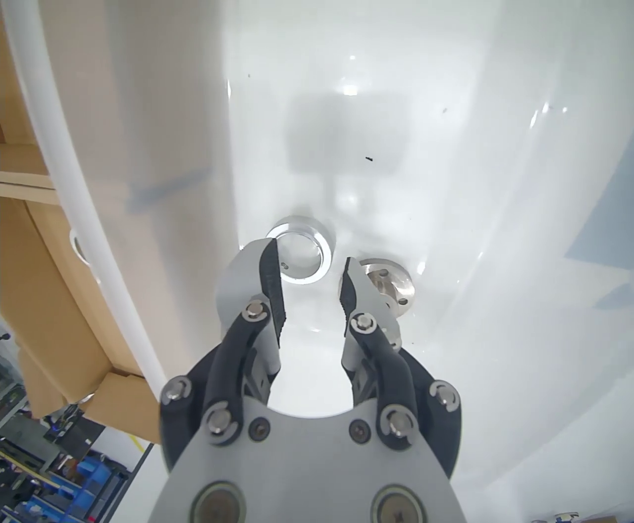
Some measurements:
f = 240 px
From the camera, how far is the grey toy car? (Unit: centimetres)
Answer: grey toy car not visible
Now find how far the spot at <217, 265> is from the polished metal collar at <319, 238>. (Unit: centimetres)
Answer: 8.3 cm
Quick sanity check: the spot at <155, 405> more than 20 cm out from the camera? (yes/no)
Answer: yes
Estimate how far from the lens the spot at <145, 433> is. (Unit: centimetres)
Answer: 28.3 cm
